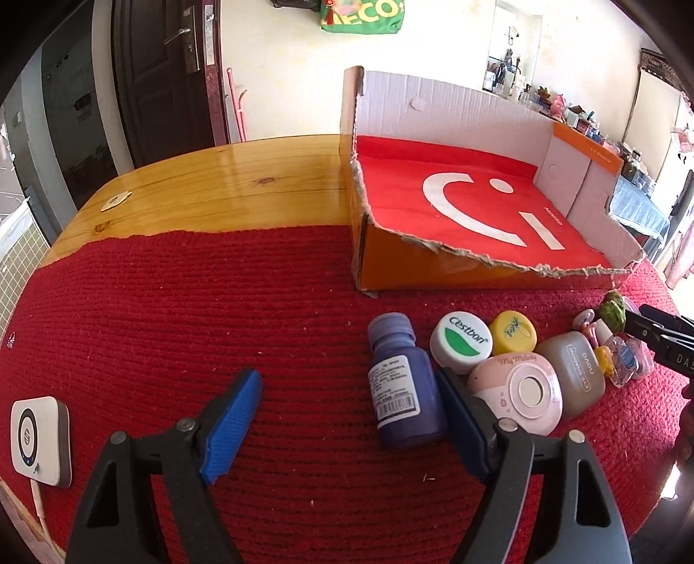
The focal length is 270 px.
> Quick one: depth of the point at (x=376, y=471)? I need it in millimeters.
Around 95 mm
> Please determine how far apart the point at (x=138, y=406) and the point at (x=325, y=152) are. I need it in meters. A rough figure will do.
Around 0.33 m
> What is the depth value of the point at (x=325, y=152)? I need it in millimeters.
Around 305 mm
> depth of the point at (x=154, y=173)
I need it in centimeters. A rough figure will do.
Around 30 cm
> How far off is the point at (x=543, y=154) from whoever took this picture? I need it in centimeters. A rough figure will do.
Around 25 cm
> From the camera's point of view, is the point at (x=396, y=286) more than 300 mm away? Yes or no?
No
